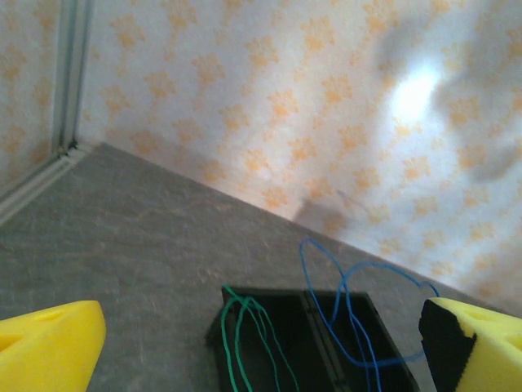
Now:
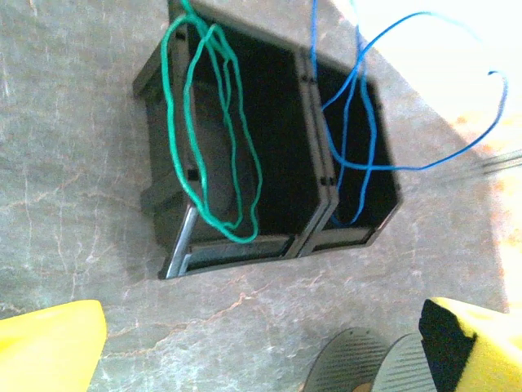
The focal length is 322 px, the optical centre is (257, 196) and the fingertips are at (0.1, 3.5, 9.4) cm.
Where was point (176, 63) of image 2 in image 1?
[229, 326]
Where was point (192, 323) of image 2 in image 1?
out of view
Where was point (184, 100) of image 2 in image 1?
[235, 349]
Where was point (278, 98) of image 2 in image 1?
[296, 326]
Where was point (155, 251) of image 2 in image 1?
out of view
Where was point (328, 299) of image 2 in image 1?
out of view
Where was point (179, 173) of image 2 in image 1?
out of view
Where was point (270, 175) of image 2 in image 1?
[304, 387]
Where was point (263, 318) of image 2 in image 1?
out of view
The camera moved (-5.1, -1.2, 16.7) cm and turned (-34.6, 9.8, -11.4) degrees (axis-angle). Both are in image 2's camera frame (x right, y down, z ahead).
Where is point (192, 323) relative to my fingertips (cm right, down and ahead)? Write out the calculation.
Same point in image 1: out of view, so can't triangulate
Estimated depth ≈ 24.2 cm
Right of the camera = (x - centre x) × depth / focal length = (192 - 257) × 24.2 / 322 = -4.9 cm
Down from the camera = (y - centre y) × depth / focal length = (323 - 196) × 24.2 / 322 = 9.5 cm
Offset = (right, down, depth) - fingertips = (-4.9, 9.5, 24.2) - (0.1, 3.5, 9.4) = (-5.0, 6.0, 14.8) cm
Between the fingers? no
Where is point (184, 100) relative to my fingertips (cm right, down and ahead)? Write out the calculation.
Same point in image 1: (235, 349)
Lens distortion: small
With the camera's turn undone = (235, 349) rotated by (34.6, -9.8, 11.4) degrees = (172, 134)
Parallax in y = 134 - 100 = 34 px
Pixels from centre = 134 - 196 = -62 px
Depth = (focal length × move down - pixels from centre × move ahead) / parallax = (322 × (-1.2) - (-62) × 16.7) / 34 = (-386.4 - (-1035.4)) / 34 = 649 / 34 = 19.1 cm
Right of the camera = (x - centre x) × depth / focal length = (184 - 257) × 19.1 / 322 = -4.3 cm
Down from the camera = (y - centre y) × depth / focal length = (100 - 196) × 19.1 / 322 = -5.7 cm
Offset = (right, down, depth) - fingertips = (-4.3, -5.7, 19.1) - (0.1, 3.5, 9.4) = (-4.4, -9.2, 9.7) cm
Between the fingers? no
